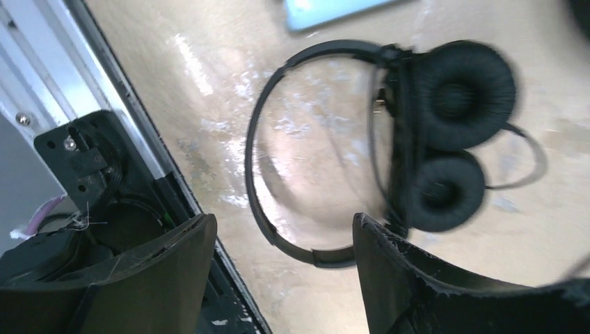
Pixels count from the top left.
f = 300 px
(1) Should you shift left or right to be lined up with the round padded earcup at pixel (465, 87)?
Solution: Right
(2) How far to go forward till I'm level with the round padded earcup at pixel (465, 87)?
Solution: 3.0 inches
